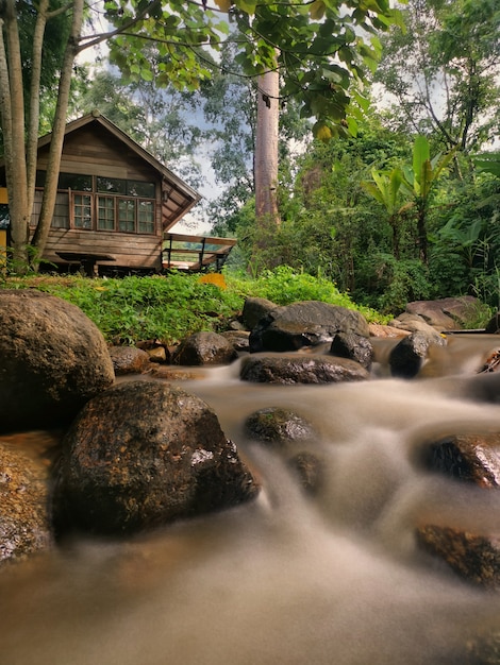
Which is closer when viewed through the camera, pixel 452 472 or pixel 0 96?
pixel 452 472

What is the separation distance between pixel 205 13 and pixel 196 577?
4528 millimetres

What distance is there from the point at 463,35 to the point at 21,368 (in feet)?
59.0

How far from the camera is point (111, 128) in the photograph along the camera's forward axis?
1440 cm

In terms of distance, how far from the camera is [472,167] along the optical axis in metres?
15.9

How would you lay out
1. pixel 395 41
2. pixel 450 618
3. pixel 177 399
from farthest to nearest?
pixel 395 41 > pixel 177 399 > pixel 450 618

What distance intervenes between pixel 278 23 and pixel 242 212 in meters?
22.5

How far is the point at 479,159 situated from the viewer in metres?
10.2

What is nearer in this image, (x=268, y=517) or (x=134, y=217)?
(x=268, y=517)

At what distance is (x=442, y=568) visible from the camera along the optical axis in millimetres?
1763

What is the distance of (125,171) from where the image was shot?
15.3 metres

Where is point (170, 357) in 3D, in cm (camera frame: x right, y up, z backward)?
(-101, -32, -559)

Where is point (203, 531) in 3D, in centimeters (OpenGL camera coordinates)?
(-22, -94, -206)

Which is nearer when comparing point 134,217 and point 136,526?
point 136,526

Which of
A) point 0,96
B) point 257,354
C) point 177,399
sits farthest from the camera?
point 0,96

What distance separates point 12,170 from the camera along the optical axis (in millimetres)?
8633

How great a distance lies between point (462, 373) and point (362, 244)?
7.31 meters

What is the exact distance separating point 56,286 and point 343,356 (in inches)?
215

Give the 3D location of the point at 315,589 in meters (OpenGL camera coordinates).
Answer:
(0.26, -1.03, -1.75)

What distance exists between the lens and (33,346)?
2.41m

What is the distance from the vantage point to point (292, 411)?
9.58 feet

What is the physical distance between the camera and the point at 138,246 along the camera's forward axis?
15.3m

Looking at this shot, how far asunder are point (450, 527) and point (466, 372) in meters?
2.74
